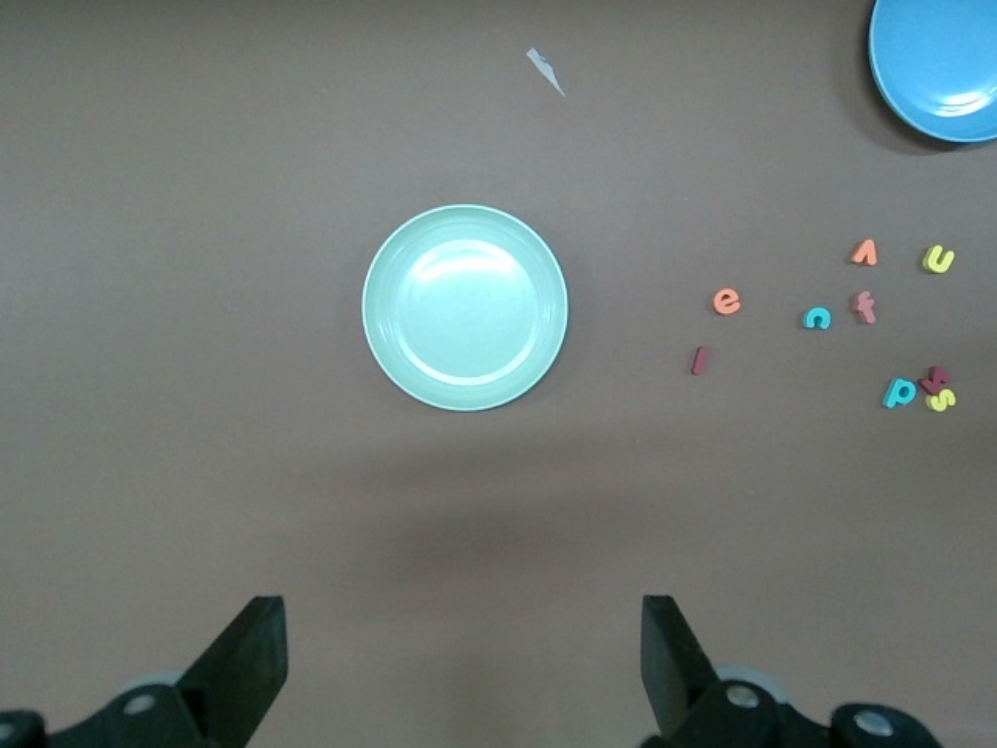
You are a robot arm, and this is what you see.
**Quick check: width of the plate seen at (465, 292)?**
197 mm

